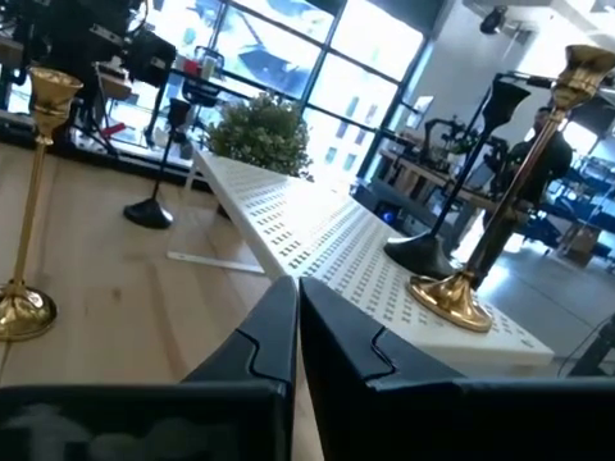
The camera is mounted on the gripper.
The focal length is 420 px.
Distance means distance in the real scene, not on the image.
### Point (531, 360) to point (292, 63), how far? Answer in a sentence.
Measured point to point, point (531, 360) and point (292, 63) are 145.1 inches apart.

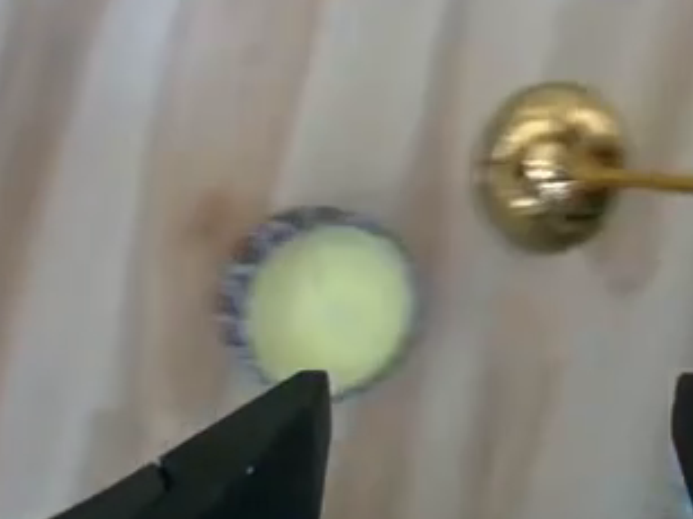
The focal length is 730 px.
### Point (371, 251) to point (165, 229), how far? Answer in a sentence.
Measured point to point, point (371, 251) and point (165, 229) are 2.9 inches apart.

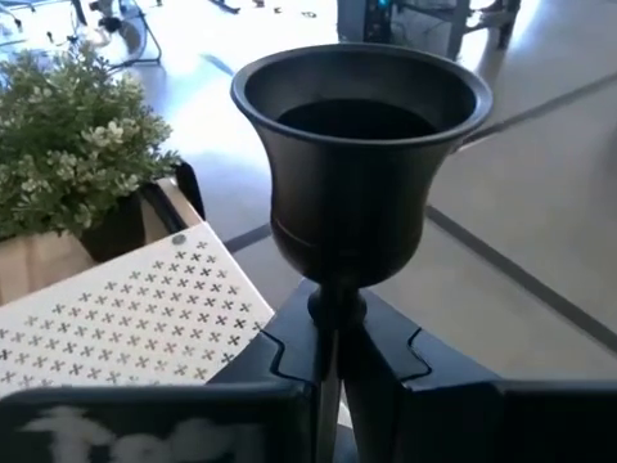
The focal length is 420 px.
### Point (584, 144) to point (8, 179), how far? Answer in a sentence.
Measured point to point, point (584, 144) and point (8, 179) are 96.4 inches apart.

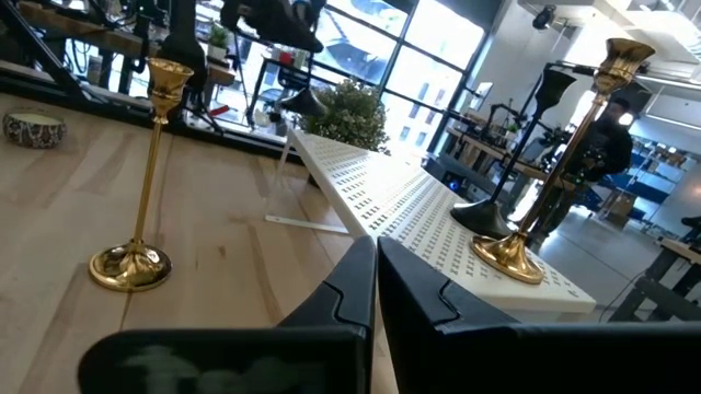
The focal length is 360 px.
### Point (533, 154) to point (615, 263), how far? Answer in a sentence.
Measured point to point, point (533, 154) and point (615, 263) are 58.8 inches apart.

